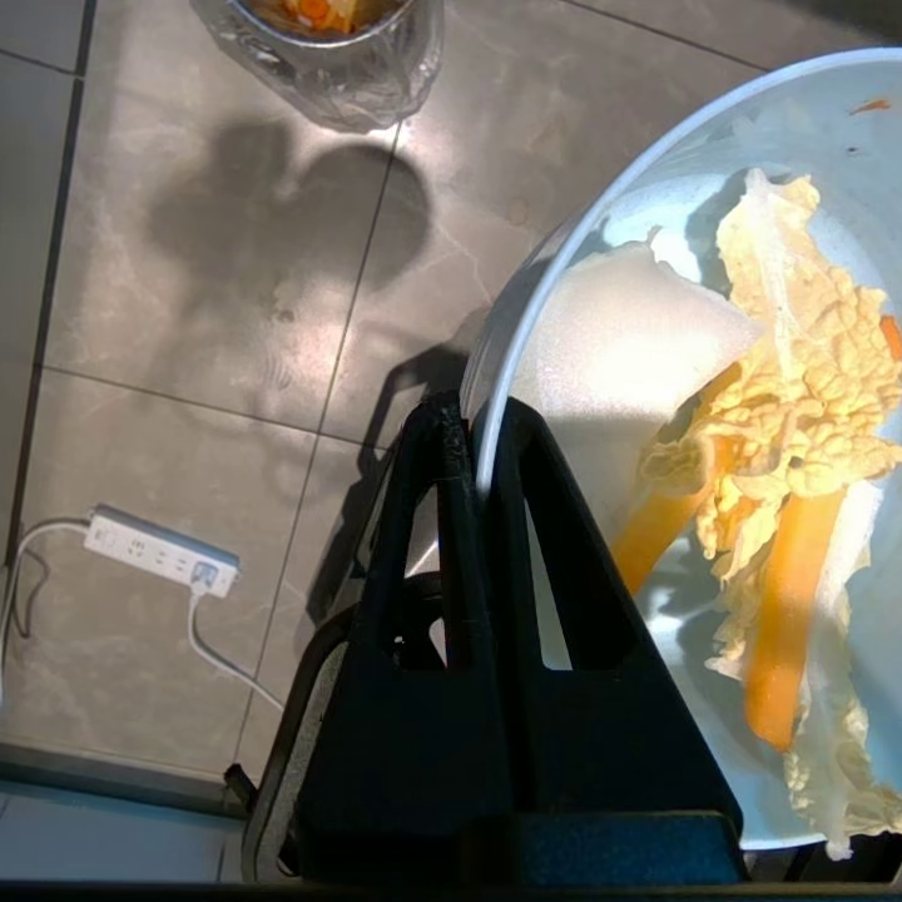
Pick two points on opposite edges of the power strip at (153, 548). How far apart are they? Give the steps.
Actual size ≈ 21.6 cm
Edges: (89, 524), (235, 579)
Apparent size = √((235 - 89)² + (579 - 524)²) = 156 px
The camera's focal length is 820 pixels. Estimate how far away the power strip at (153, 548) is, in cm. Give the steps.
Depth = focal length · actual size / apparent size = 820 · 21.6 / 156 = 113.5 cm
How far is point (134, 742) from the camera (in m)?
1.315
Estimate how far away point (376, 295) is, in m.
1.086
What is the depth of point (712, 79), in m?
1.016
